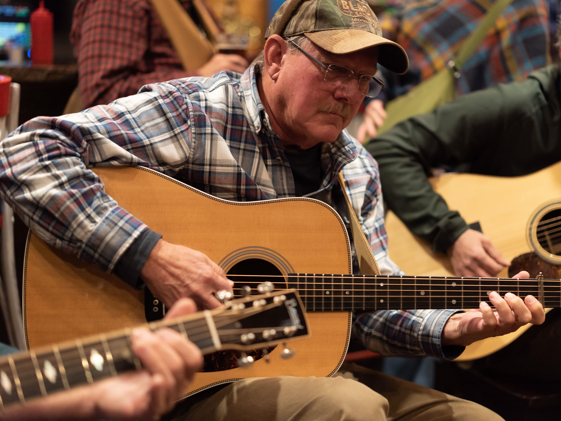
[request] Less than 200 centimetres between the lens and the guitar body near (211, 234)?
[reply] Yes
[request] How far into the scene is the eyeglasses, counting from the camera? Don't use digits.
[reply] One hundred thirty-one centimetres
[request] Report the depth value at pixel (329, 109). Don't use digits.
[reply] One hundred thirty-three centimetres
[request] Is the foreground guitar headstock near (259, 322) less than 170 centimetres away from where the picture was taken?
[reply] Yes
